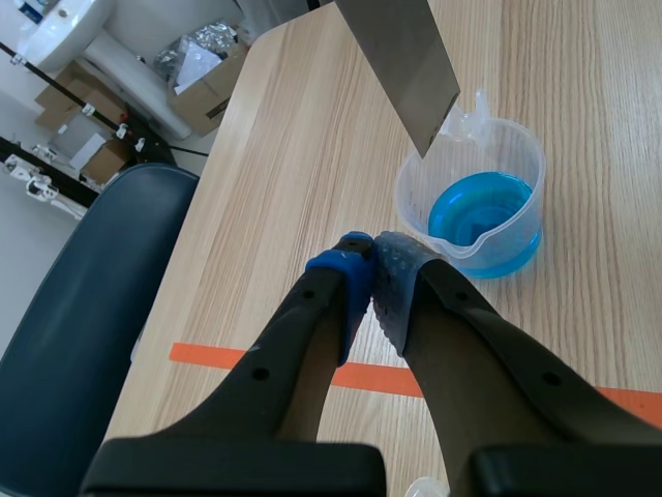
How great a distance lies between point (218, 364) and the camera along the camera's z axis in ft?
1.324

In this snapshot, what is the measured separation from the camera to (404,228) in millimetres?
363

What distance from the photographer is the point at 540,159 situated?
232mm

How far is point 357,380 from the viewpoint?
32.3 cm

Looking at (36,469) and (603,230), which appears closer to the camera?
(603,230)

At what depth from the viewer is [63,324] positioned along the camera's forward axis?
50.9cm

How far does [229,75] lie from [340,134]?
5.114 feet

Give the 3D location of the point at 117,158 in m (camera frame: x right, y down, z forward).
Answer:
(-1.000, -0.447, 1.859)

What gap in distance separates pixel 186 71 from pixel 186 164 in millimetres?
426

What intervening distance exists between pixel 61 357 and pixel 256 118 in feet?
1.312

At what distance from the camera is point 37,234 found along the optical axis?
158.3 cm

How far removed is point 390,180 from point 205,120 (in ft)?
5.831

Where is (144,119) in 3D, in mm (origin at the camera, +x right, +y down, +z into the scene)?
(-937, -672, 1989)

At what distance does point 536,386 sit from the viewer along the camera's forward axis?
0.065 m

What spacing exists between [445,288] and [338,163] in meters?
0.366

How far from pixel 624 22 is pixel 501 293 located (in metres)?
0.264

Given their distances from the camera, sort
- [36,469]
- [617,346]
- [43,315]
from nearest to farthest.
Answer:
[617,346]
[36,469]
[43,315]

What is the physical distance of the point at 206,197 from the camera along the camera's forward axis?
0.547 meters

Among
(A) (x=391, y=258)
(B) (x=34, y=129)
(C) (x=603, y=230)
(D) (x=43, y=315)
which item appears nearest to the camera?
(A) (x=391, y=258)

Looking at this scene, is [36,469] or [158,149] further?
[158,149]

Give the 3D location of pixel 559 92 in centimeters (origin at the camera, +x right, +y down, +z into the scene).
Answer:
(19.3, -14.1, 34.7)

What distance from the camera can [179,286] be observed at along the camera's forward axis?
1.610ft
